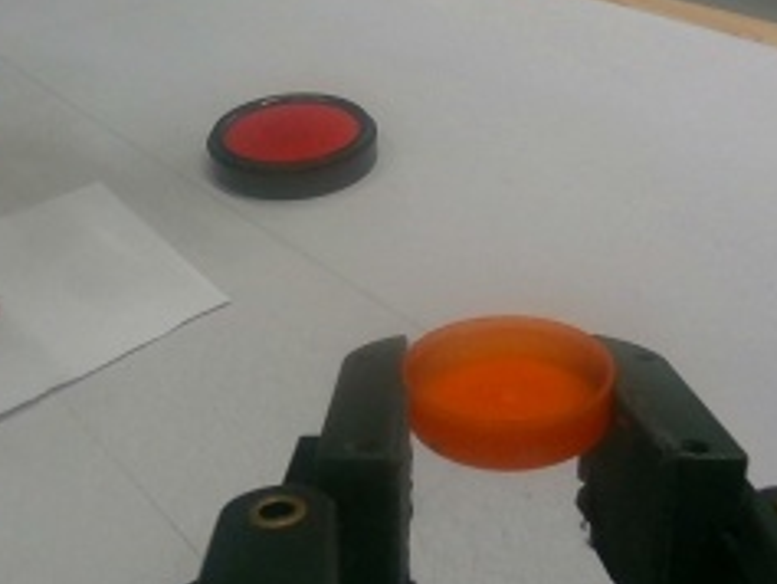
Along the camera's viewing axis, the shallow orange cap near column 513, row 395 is 0.094 m out.
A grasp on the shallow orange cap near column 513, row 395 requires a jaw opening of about 0.026 m.
